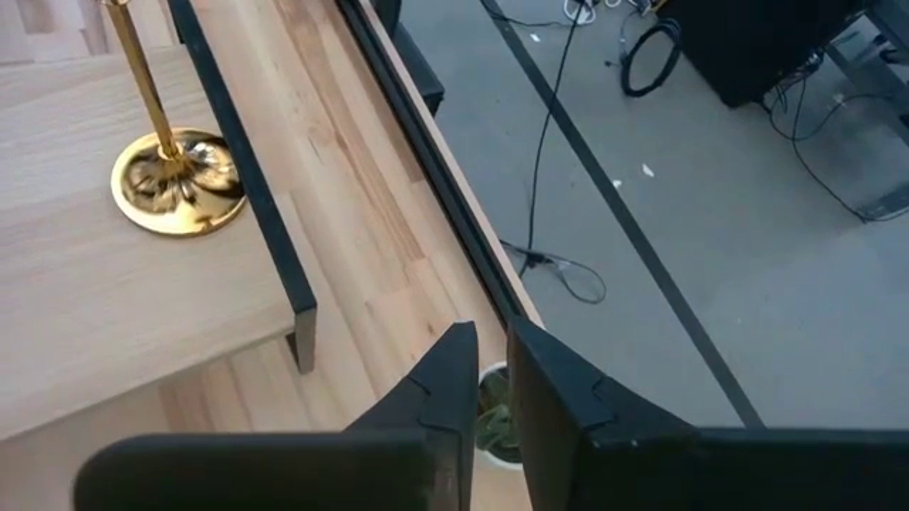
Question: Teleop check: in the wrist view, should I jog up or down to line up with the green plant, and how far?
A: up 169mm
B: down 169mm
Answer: B

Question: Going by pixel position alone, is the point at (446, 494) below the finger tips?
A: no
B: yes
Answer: B

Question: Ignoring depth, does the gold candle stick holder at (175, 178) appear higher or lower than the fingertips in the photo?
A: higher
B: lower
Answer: A

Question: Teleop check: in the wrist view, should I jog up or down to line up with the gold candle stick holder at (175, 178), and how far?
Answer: Up 12mm

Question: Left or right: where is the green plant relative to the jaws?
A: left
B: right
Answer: B

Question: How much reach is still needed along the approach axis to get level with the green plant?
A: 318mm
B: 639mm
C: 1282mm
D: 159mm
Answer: D

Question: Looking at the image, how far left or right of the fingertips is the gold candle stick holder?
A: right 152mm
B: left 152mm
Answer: B

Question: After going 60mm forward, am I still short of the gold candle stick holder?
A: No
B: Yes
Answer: B

